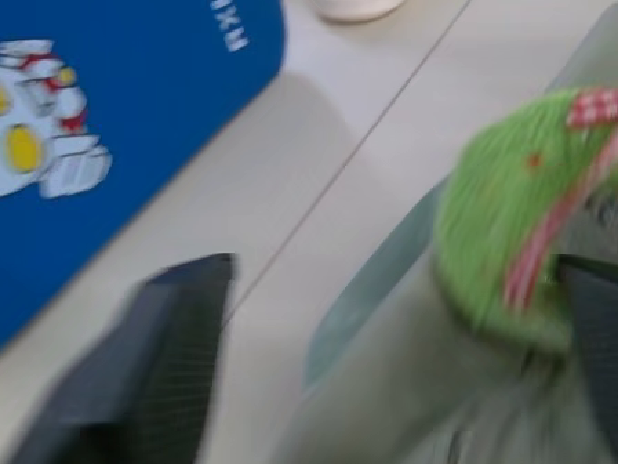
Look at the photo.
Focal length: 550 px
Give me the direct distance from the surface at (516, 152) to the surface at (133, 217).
Roughly 12.3 in
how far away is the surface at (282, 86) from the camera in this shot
Roughly 17.9 in
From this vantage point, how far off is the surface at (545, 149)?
Roughly 4.2 in
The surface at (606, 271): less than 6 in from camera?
Yes
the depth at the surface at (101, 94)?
Roughly 13.0 in
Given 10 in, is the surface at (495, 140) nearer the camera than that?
Yes
